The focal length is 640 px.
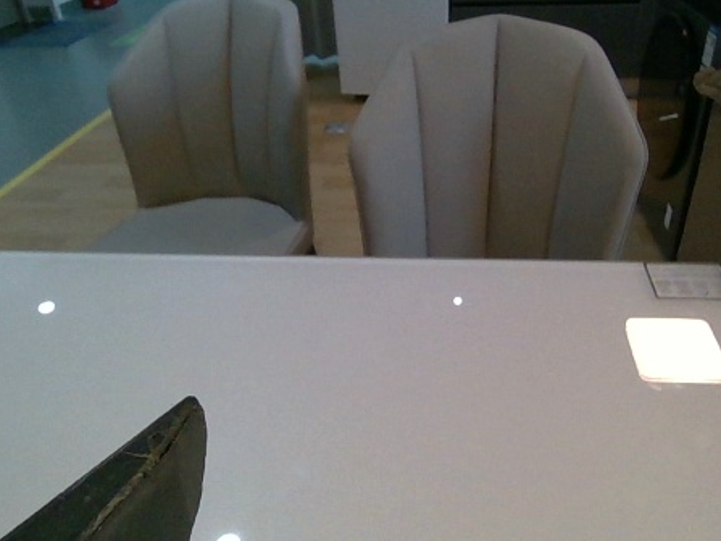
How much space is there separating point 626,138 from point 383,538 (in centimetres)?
71.0

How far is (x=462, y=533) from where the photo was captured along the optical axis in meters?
0.48

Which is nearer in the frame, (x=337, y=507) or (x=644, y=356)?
(x=337, y=507)

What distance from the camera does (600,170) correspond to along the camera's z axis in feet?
3.14

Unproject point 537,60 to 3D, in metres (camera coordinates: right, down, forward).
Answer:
(0.274, -0.324, 0.974)

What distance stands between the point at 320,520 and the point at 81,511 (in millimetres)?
453

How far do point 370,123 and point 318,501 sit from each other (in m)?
0.63

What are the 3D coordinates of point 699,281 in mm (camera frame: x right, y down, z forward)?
(411, 14, 746)

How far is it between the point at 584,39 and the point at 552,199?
0.25 m

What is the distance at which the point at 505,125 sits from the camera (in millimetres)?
1008

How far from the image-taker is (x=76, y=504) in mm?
77

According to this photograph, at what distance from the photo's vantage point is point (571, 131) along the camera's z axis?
974 millimetres

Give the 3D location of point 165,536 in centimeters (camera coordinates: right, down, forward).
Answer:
(-2.6, 3.6, 8.8)

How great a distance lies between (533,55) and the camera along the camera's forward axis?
976 mm

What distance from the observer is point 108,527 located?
75mm

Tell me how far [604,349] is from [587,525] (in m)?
0.22

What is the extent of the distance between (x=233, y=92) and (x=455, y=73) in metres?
0.56

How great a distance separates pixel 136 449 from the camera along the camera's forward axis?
0.09 m

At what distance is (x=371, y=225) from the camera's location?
1033 millimetres
